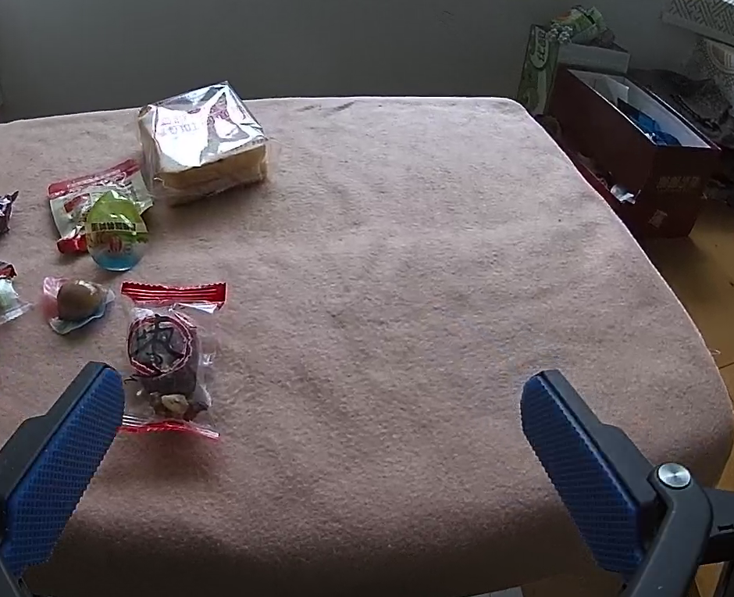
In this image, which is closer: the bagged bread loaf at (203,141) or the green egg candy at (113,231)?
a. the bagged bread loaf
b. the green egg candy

b. the green egg candy

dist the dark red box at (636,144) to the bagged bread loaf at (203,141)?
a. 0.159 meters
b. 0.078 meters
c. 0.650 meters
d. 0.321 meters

c. 0.650 meters

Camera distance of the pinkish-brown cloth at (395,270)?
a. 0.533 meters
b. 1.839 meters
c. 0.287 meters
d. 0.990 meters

c. 0.287 meters

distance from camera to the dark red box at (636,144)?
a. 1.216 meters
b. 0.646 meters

b. 0.646 meters

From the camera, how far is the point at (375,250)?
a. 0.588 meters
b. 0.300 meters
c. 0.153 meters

b. 0.300 meters

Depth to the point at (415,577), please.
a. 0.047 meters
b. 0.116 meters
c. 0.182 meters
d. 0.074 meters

c. 0.182 meters

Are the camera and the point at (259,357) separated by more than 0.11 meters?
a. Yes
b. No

a. Yes

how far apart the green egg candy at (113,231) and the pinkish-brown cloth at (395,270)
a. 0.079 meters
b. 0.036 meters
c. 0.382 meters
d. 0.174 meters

d. 0.174 meters

